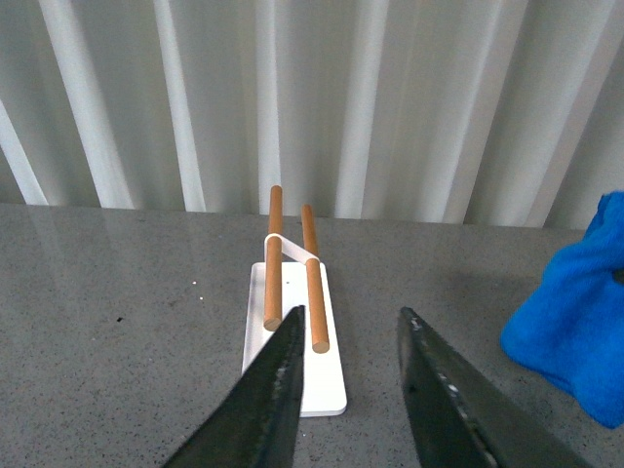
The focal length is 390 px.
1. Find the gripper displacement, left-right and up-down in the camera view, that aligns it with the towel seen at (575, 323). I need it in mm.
It needs 203 mm to the right and 143 mm down.
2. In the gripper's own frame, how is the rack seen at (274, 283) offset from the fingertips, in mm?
The hand-frame displacement from the fingertips to the rack seen at (274, 283) is 41 mm to the left, 132 mm down and 197 mm forward.
